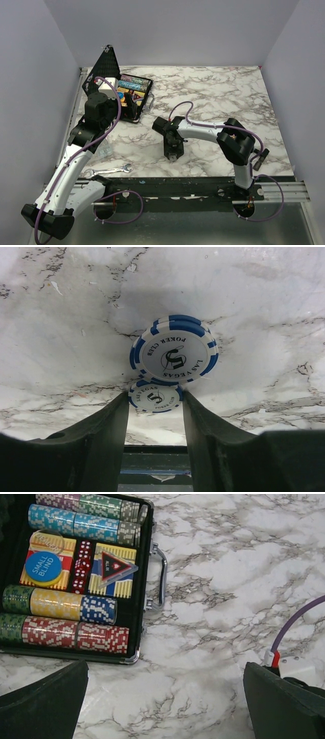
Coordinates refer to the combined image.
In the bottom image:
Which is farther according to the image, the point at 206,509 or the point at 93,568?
the point at 206,509

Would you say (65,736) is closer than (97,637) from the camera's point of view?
Yes

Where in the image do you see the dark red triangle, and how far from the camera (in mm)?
(115, 567), 437 mm

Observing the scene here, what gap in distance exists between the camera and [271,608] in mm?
502

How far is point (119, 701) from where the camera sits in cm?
39.7

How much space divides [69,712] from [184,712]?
0.310m

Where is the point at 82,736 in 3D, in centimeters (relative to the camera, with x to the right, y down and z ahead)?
(-11.1, 16.7, 37.2)

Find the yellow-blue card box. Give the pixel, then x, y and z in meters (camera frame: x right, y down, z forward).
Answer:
(36,578), at (-0.183, -0.054, 0.406)

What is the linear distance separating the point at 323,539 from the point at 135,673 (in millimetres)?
509

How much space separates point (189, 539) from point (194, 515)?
6.0 cm

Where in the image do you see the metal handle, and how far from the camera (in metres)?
(162,580), 0.476 metres

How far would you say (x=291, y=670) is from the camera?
32.4 centimetres

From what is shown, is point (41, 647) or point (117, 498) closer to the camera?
point (41, 647)

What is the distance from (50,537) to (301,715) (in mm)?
454

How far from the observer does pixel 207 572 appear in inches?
20.00

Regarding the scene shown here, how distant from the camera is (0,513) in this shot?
0.407 metres

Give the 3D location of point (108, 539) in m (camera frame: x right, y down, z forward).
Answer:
(-0.088, -0.125, 0.459)

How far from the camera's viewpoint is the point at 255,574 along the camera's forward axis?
1.725ft

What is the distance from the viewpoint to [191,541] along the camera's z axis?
1.737 ft

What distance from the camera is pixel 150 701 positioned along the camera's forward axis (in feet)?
1.325
